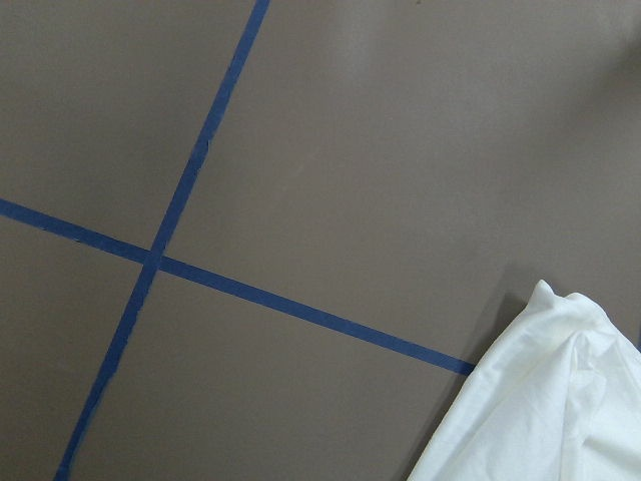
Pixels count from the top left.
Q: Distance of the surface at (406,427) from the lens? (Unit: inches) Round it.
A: About 13 in
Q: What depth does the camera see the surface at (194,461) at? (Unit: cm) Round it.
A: About 29 cm
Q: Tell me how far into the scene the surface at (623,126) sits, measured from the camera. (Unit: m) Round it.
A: About 0.43 m
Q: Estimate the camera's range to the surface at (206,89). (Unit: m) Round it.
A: About 0.34 m
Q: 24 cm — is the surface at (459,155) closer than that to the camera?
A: No
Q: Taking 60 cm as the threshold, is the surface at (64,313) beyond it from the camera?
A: No
